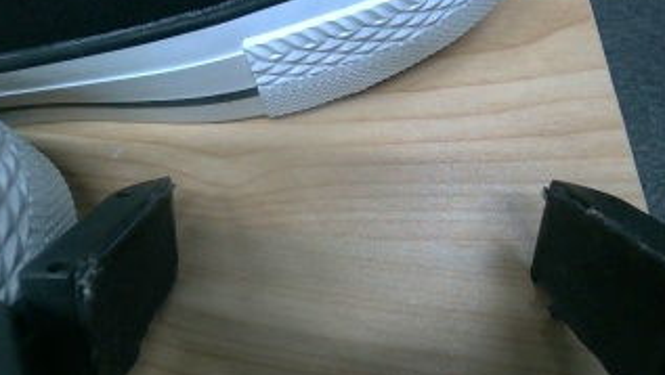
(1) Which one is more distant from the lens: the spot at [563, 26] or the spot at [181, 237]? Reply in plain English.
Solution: Comparing the spot at [181, 237] and the spot at [563, 26], the more distant object is the spot at [563, 26].
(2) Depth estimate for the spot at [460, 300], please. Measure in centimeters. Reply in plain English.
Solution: Relative to the camera, the spot at [460, 300] sits at a depth of 9.9 cm.
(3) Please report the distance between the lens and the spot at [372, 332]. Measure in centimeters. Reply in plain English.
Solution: The spot at [372, 332] appears at a camera distance of 9.5 cm.
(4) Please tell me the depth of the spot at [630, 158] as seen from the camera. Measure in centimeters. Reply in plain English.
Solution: The spot at [630, 158] is at a depth of 11.8 cm.
